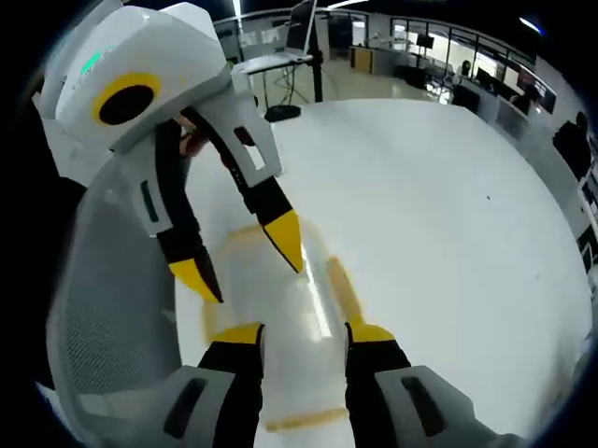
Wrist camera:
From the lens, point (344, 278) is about 23 centimeters away.
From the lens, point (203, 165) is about 39 centimeters away.
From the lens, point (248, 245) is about 26 centimeters away.
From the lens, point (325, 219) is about 28 centimeters away.
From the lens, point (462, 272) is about 21 centimeters away.
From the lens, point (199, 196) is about 33 centimeters away.
